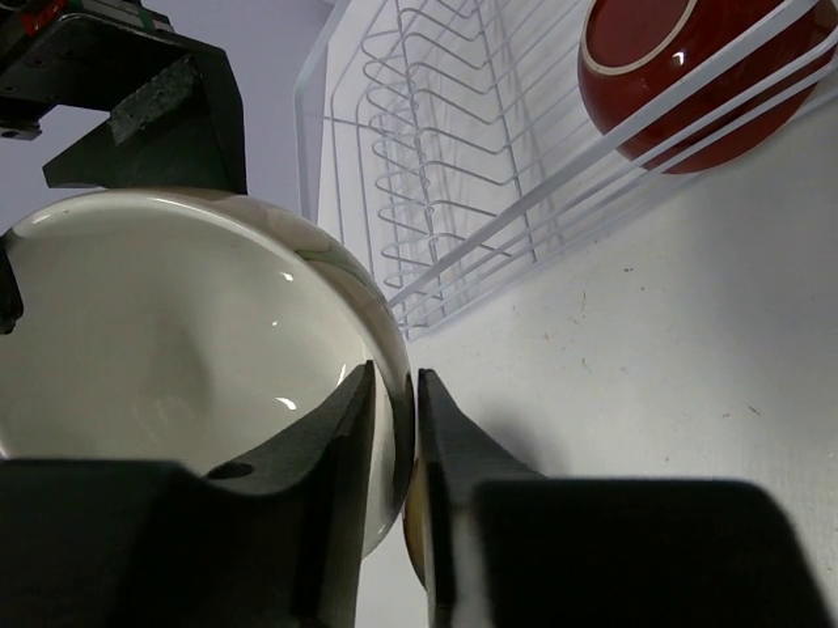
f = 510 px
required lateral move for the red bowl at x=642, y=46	right
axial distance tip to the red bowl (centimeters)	16
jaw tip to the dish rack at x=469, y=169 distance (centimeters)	36
